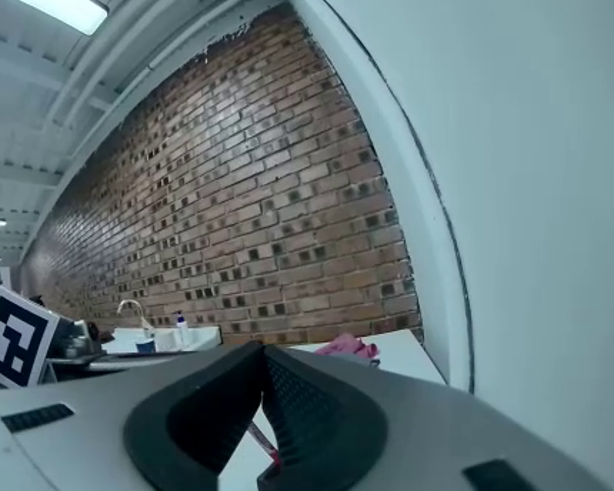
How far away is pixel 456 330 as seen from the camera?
340 millimetres

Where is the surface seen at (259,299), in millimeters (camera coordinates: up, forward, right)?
(-228, 879, -198)

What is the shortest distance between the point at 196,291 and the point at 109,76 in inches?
84.17

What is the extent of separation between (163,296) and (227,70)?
134.8 centimetres

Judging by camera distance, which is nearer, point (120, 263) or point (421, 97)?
point (421, 97)

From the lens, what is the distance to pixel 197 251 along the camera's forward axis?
964 millimetres

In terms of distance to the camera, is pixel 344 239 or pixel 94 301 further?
pixel 94 301

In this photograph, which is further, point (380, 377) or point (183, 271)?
point (183, 271)

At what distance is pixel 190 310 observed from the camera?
0.969 meters

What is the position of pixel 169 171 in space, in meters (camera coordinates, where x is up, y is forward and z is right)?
(0.428, 1.037, -0.778)

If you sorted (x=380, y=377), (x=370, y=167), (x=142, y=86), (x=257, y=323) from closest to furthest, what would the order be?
(x=380, y=377) → (x=370, y=167) → (x=257, y=323) → (x=142, y=86)

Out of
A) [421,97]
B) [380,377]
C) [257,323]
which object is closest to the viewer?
[380,377]

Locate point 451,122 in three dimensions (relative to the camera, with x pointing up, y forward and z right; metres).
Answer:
(0.155, 0.237, 0.192)

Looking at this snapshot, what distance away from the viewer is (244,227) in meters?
0.904

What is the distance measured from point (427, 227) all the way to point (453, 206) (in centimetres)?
6.3

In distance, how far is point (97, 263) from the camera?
1.211 meters

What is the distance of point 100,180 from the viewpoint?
1247 mm

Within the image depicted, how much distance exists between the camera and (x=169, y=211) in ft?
3.354

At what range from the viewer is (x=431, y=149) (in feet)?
1.068

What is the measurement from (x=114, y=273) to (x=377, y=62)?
5.838ft

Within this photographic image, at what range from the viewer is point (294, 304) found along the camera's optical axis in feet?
2.764

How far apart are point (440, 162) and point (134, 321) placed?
5.398 feet

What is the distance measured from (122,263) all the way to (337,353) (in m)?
1.443
